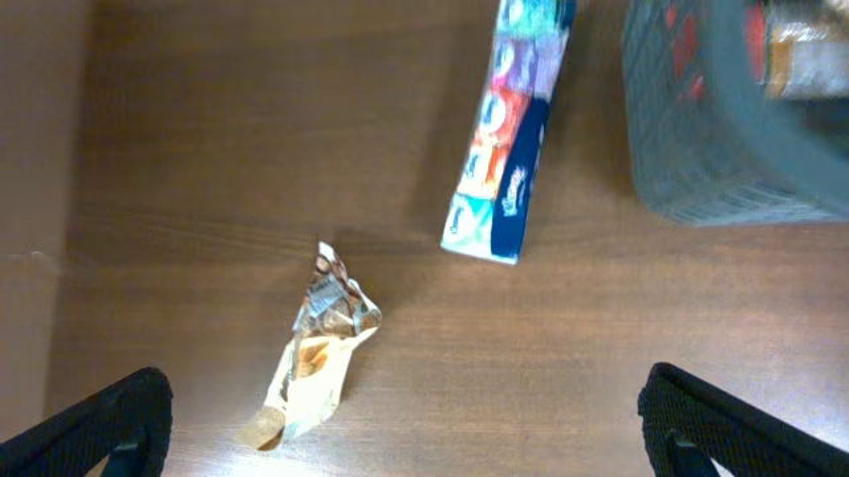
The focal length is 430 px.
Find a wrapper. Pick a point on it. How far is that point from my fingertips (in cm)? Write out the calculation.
Where the fingertips would meet: pixel (421, 392), depth ~ 9.5 cm
Wrapper: pixel (337, 322), depth ~ 40.3 cm
Forward = object depth - fingertip depth = 40.3 - 9.5 = 30.8 cm
Right of the fingertips ~ -8.1 cm
Down from the fingertips ~ 4.4 cm
Total distance = sqrt(forward**2 + right**2 + down**2) = sqrt(30.8**2 + (-8.1)**2 + 4.4**2) = 32.1 cm
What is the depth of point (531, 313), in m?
0.434
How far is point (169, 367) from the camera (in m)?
0.497
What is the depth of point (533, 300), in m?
0.435
